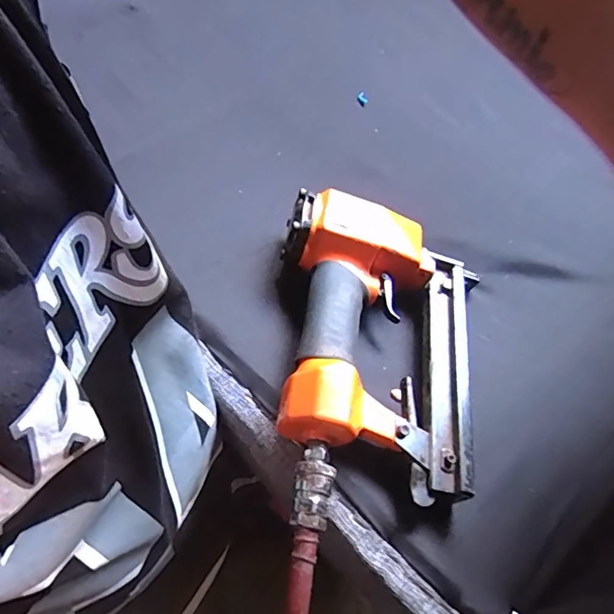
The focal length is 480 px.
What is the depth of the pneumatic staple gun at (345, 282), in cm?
34.7
